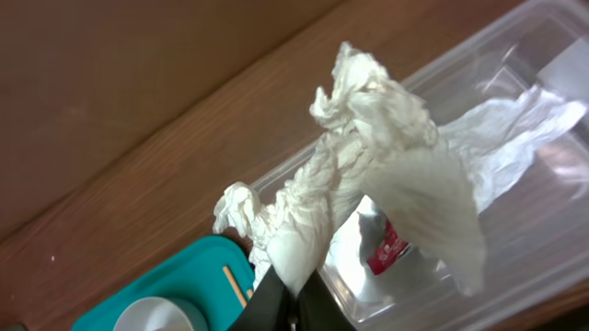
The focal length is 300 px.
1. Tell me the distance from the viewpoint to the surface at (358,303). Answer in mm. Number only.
334
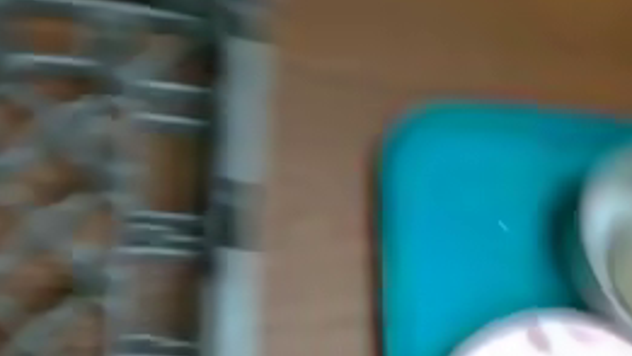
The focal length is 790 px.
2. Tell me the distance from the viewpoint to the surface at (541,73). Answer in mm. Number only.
521
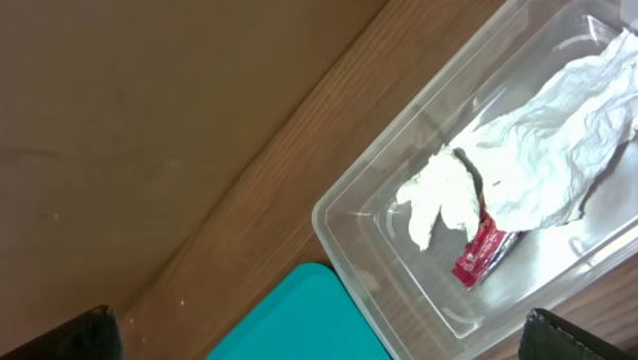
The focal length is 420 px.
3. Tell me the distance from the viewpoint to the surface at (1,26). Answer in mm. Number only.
322
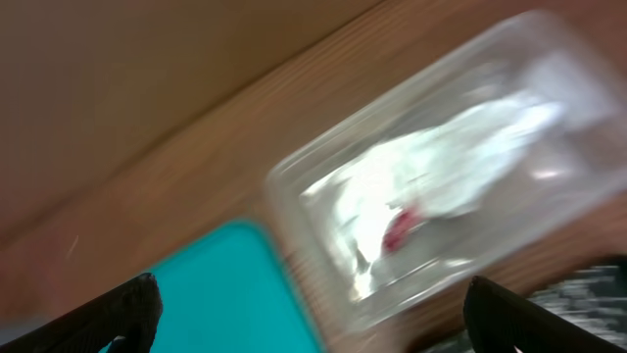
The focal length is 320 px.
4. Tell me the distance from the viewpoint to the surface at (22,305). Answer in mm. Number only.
512
